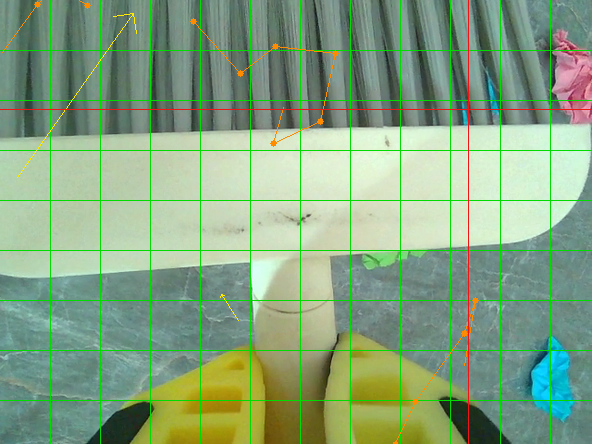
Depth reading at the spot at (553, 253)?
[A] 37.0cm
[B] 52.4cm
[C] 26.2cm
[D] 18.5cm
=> A
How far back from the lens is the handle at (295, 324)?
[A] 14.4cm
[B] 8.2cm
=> B
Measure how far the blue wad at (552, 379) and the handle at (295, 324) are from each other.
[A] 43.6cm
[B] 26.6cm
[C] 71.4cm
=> A
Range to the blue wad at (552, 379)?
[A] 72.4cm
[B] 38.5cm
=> B
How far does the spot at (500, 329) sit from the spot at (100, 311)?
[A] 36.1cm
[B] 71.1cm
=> A
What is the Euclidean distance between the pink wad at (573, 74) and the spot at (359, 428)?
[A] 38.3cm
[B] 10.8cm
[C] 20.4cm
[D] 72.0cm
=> A
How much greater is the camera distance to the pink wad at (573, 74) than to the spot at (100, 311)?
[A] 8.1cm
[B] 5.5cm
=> A
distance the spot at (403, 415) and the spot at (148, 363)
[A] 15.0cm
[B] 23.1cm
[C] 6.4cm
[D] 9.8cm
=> B
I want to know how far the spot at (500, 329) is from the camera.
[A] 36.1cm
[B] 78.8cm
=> A
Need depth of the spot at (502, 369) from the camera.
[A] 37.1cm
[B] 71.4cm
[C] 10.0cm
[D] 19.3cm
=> A
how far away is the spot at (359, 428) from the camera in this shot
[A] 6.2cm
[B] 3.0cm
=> A
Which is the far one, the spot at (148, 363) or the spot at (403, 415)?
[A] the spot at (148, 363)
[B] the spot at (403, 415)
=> A
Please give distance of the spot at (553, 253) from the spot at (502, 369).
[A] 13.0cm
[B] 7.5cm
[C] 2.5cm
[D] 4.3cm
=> A
